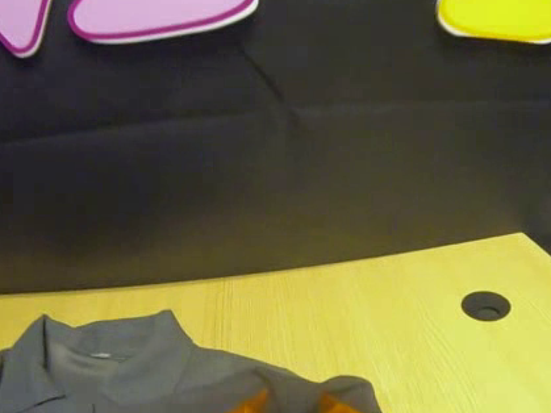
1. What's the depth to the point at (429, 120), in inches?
15.3 in
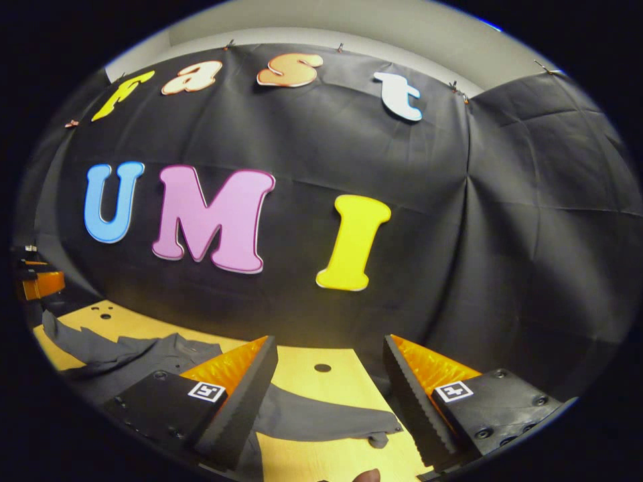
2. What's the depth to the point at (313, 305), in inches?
25.0 in
